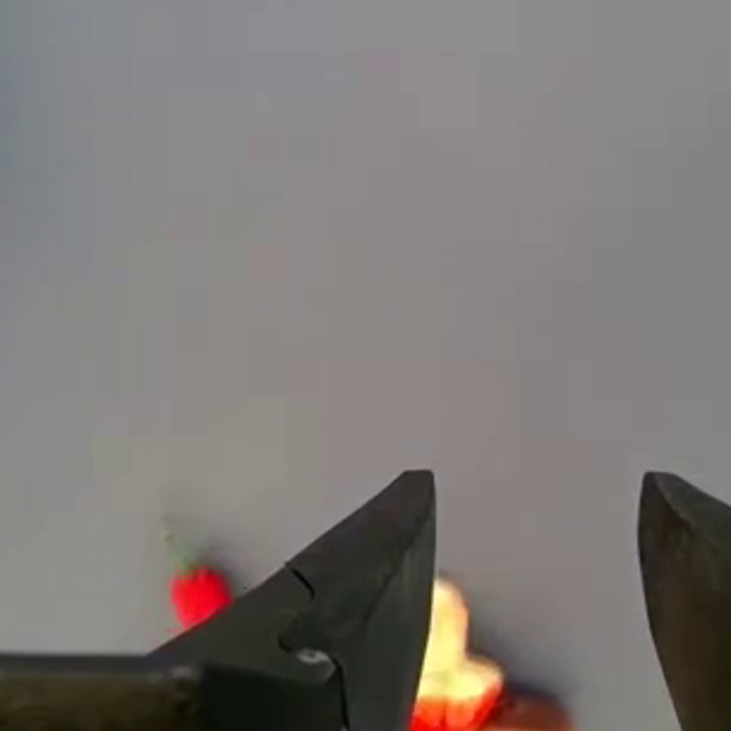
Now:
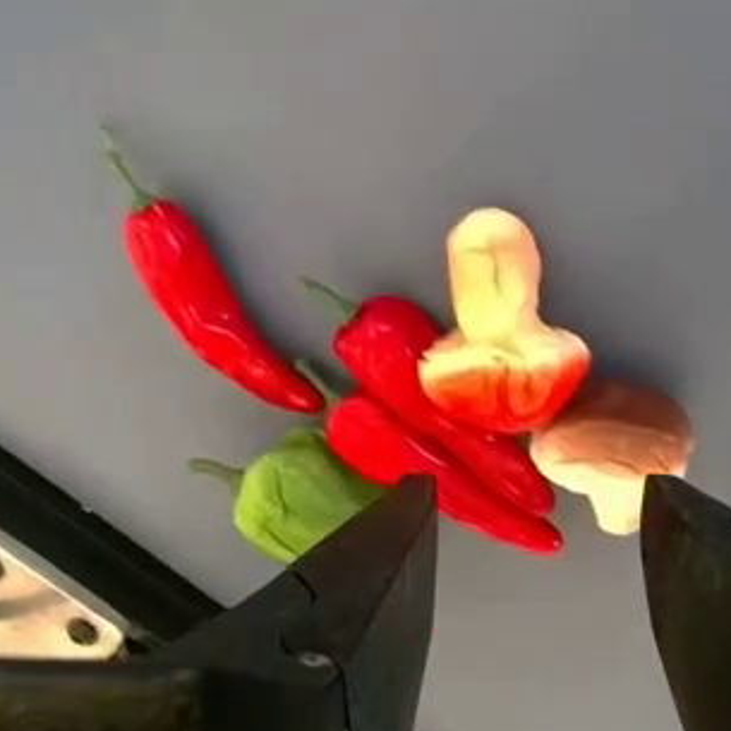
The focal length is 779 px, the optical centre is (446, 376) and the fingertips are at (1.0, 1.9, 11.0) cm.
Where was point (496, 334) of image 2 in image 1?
[440, 670]
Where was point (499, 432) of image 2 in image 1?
out of view
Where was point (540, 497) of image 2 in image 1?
out of view
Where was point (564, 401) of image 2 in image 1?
[486, 714]
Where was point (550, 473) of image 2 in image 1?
out of view
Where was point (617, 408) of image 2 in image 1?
[523, 716]
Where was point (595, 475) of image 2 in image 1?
out of view
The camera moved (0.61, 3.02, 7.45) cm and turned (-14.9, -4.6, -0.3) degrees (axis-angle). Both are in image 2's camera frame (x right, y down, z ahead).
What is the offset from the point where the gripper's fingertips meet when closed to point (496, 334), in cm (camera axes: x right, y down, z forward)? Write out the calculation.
Same point in image 1: (440, 670)
Lens distortion: small
Corrected for the turn = (440, 670) rotated by (14.9, 4.6, 0.3) degrees = (501, 455)
Parallax in y = 455 - 334 = 121 px
Pixels from centre = 455 - 376 = 79 px
Depth = (focal length * move down - pixels from centre * move ahead) / parallax = (779 * 3.02 - 79 * 7.45) / 121 = (2352.58 - 588.55) / 121 = 1764.03 / 121 = 14.6 cm
Right of the camera = (x - centre x) * depth / focal length = (496 - 446) * 14.6 / 779 = 0.9 cm
Down from the camera = (y - centre y) * depth / focal length = (334 - 376) * 14.6 / 779 = -0.8 cm
Offset = (right, down, depth) - fingertips = (0.9, -0.8, 14.6) - (1.0, 1.9, 11.0) = (-0.1, -2.7, 3.6) cm
Between the fingers? no
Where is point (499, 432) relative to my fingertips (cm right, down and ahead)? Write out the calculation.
Same point in image 1: out of view, so can't triangulate
Estimated depth ~ 15.5 cm
Right of the camera = (x - centre x) * depth / focal length = (499 - 446) * 15.5 / 779 = 1.1 cm
Down from the camera = (y - centre y) * depth / focal length = (432 - 376) * 15.5 / 779 = 1.1 cm
Offset = (right, down, depth) - fingertips = (1.1, 1.1, 15.5) - (1.0, 1.9, 11.0) = (0.1, -0.8, 4.5) cm
Between the fingers? no
